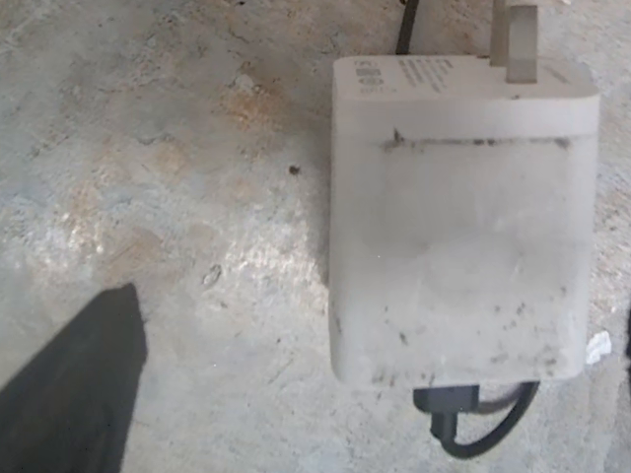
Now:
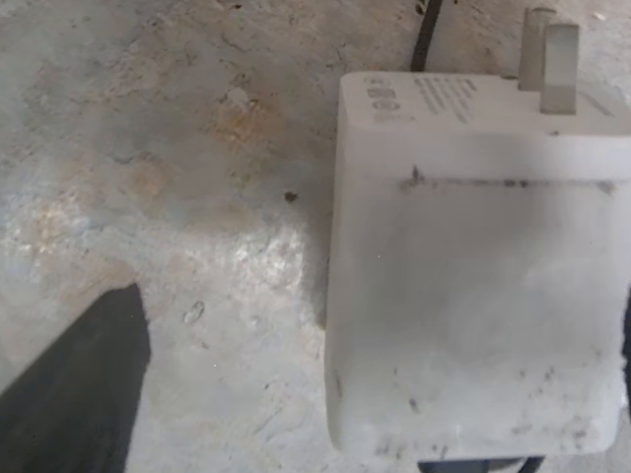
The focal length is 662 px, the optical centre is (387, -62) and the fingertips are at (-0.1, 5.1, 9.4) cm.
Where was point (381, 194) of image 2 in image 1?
[367, 156]
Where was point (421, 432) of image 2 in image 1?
[411, 362]
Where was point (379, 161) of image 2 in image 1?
[365, 127]
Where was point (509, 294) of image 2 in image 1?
[482, 239]
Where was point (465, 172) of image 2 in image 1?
[439, 134]
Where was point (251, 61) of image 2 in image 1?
[255, 51]
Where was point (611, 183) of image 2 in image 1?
[567, 139]
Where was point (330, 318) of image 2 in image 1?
[332, 275]
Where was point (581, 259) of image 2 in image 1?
[544, 207]
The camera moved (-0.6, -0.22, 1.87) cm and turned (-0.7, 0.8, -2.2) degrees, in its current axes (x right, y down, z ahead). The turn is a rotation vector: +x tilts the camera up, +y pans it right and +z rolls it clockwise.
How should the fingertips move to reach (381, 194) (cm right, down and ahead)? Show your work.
Same point in image 1: (367, 156)
Lens distortion: small
With the camera's turn undone = (367, 156) rotated by (0.7, -0.8, 2.2) degrees = (350, 146)
Disparity in y = 146 − 194 = -48 px
Pixels from centre = 146 − (-62) = 208 px
Depth = (focal length × move down − pixels from centre × move ahead) / disparity = (662 × (-0.22) − 208 × 1.87) / (-48) = (-145.64 − 388.96) / (-48) = -534.6 / (-48) = 11.1 cm
Right of the camera ≈ -0.1 cm
Down from the camera ≈ 4.0 cm
From the fingertips = (right, down, depth) − fingertips = (-0.1, 4.0, 11.1) − (-0.1, 5.1, 9.4) = (0.0, -1.1, 1.7) cm
Between the fingers? no
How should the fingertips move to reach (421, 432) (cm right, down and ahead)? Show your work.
Same point in image 1: (411, 362)
Lens distortion: small
With the camera's turn undone = (411, 362) rotated by (0.7, -0.8, 2.2) degrees = (386, 351)
Disparity in y = 351 − 432 = -81 px
Pixels from centre = 351 − (-62) = 413 px
Depth = (focal length × move down − pixels from centre × move ahead) / disparity = (662 × (-0.22) − 413 × 1.87) / (-81) = (-145.64 − 772.31) / (-81) = -917.95 / (-81) = 11.3 cm
Right of the camera ≈ 0.6 cm
Down from the camera ≈ 7.9 cm
From the fingertips = (right, down, depth) − fingertips = (0.6, 7.9, 11.3) − (-0.1, 5.1, 9.4) = (0.7, 2.8, 1.9) cm
Between the fingers? no
